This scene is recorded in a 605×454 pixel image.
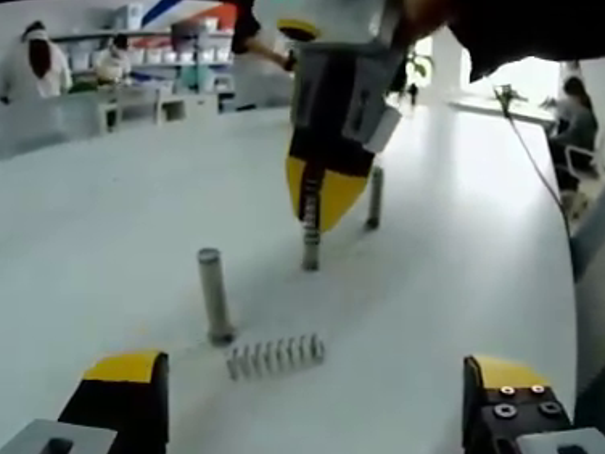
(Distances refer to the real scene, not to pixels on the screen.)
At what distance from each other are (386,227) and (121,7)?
15.712ft

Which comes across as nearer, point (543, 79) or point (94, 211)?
point (94, 211)

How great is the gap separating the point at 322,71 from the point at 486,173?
18.04 inches

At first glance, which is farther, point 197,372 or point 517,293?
point 517,293

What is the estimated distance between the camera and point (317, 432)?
0.135 metres

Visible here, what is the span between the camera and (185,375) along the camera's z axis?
0.537 ft

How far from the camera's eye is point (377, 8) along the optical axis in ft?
0.518

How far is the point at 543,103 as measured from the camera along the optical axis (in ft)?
10.142

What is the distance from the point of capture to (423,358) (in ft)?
0.578

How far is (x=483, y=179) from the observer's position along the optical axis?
0.507m

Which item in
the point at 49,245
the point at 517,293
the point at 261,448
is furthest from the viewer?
the point at 49,245

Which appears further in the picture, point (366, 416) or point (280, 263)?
point (280, 263)

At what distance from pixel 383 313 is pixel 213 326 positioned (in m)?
0.109

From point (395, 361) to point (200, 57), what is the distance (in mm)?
4199

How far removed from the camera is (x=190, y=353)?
7.09 inches

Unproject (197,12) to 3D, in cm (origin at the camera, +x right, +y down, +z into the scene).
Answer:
(-153.2, -294.4, 390.6)

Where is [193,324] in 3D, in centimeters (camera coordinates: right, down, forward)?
(-6.9, 6.2, 20.4)

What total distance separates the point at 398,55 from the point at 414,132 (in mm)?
824

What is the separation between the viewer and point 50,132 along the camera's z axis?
862mm

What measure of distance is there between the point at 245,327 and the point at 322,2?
192 mm

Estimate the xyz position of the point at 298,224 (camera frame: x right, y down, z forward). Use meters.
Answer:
(-0.004, -0.002, 0.346)

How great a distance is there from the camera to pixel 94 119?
0.973 metres

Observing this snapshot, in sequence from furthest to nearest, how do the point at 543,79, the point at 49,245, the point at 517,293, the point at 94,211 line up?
the point at 543,79 → the point at 94,211 → the point at 49,245 → the point at 517,293
